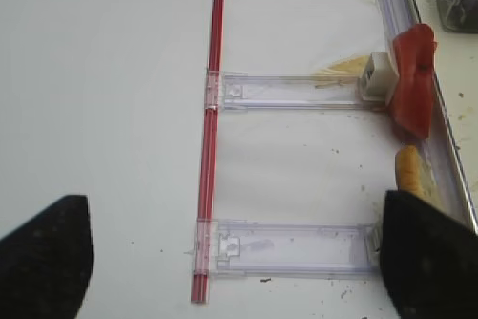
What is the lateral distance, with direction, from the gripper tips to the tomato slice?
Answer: 13.5 cm right.
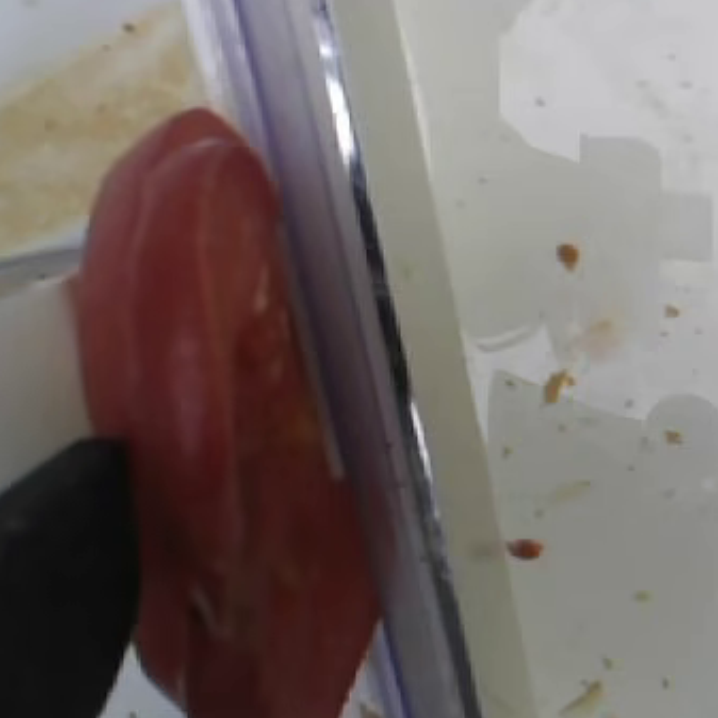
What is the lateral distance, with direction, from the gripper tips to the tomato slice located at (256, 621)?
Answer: 2.5 cm left.
